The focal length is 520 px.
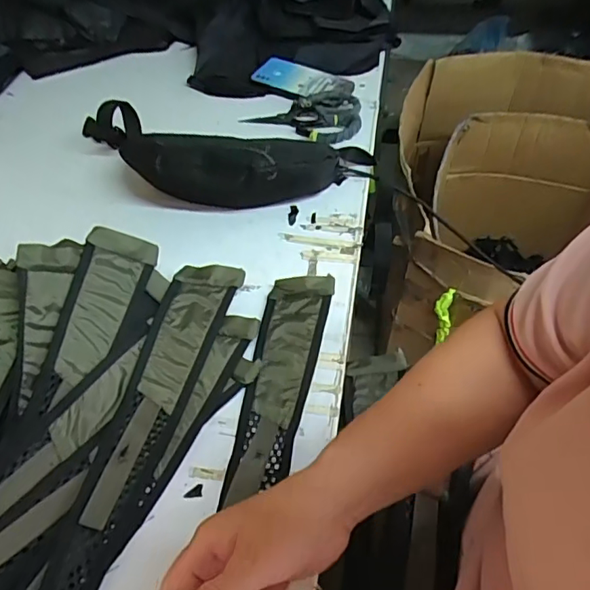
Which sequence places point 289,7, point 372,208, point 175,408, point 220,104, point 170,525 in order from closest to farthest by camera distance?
point 170,525
point 175,408
point 372,208
point 220,104
point 289,7

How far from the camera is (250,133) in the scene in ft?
2.71

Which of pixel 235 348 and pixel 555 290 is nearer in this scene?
pixel 555 290

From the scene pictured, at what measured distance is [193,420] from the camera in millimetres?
500

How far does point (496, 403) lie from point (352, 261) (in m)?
0.30

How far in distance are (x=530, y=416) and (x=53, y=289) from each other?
0.43m

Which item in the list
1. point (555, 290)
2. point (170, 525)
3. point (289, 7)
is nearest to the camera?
point (555, 290)

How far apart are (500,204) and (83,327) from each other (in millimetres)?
1197

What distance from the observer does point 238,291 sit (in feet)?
1.99

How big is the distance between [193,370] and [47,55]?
74.0 centimetres

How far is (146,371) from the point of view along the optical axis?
1.722 feet

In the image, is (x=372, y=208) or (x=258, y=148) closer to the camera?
(x=258, y=148)

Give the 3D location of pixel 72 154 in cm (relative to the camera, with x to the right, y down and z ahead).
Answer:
(-33.1, -20.9, 77.2)

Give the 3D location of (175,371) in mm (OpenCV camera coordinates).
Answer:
(-119, 77, 520)

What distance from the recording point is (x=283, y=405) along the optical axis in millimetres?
508

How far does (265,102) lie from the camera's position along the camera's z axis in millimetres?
851

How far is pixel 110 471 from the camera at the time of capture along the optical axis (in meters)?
0.46

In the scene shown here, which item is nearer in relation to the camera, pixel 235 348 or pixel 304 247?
pixel 235 348

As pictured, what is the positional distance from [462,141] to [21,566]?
3.794 feet

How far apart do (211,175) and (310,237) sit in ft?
0.47

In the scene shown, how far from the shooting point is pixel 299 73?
33.96 inches

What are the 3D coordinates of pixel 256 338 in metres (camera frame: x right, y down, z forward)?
(-0.040, 0.045, 0.544)

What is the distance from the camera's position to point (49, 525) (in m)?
0.43
